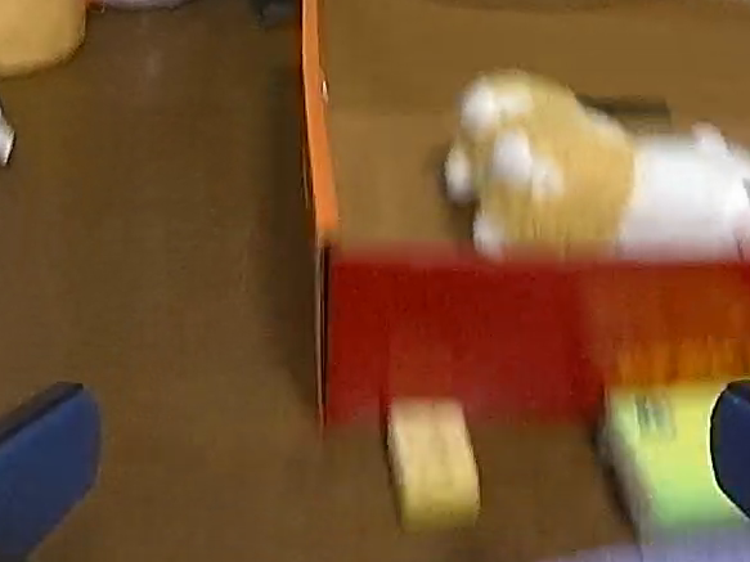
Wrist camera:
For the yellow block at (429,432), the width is 2.3 cm.
